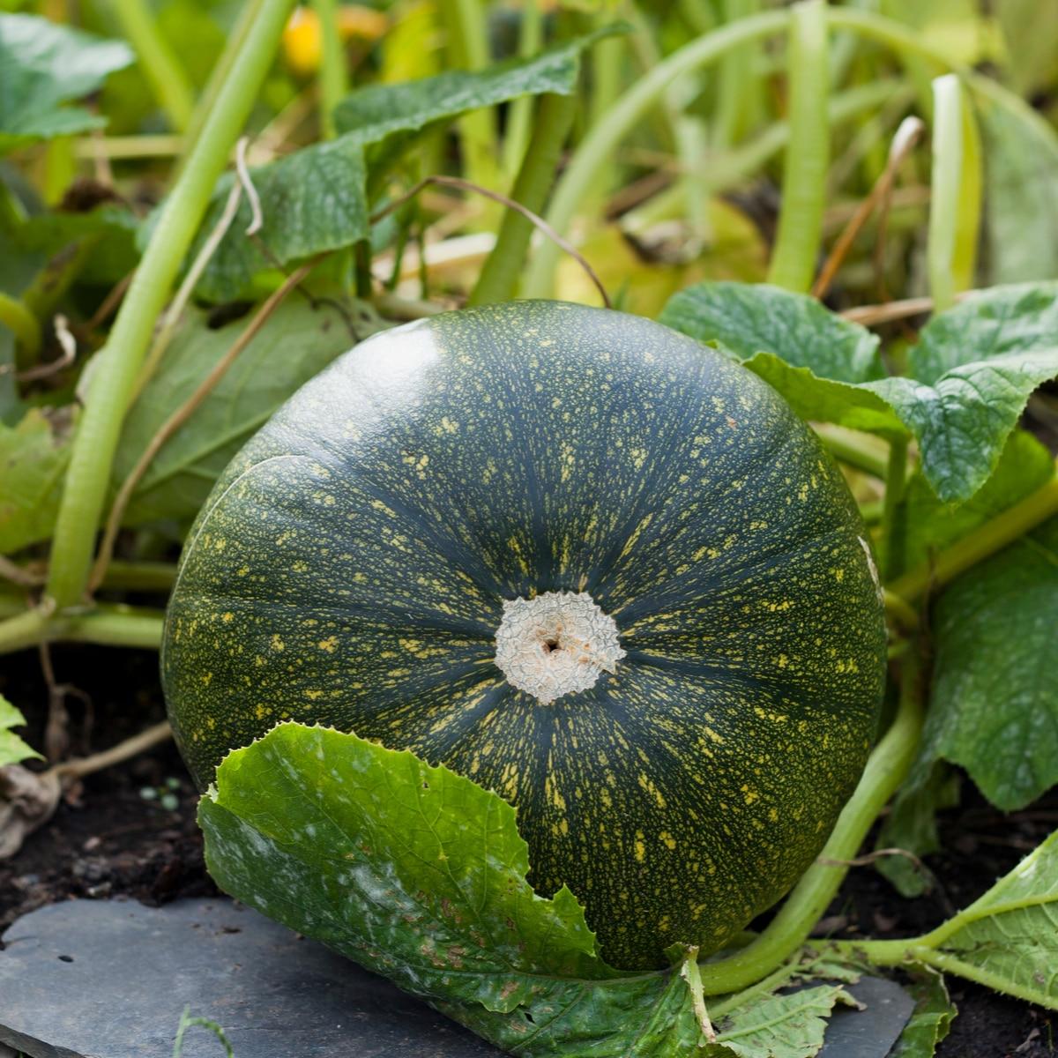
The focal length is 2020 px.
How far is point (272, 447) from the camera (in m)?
0.65
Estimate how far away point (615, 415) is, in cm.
63.7
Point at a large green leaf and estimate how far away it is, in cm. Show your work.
Position in the image: (339, 164)
Endpoints: (200, 281), (609, 31)
Size in pixels = sqrt((609 - 200)^2 + (281 - 31)^2) = 479 px
True size: about 18.5 cm
Distance from the camera = focal length * true size / size in pixels = 2020 * 18.5 / 479 = 78.0 cm
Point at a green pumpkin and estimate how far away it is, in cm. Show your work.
Position in the image: (554, 603)
Endpoints: (236, 460), (866, 741)
Size in pixels = sqrt((866 - 236)^2 + (741 - 460)^2) = 690 px
True size: about 21.4 cm
Distance from the camera = focal length * true size / size in pixels = 2020 * 21.4 / 690 = 62.6 cm
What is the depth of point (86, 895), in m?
0.71
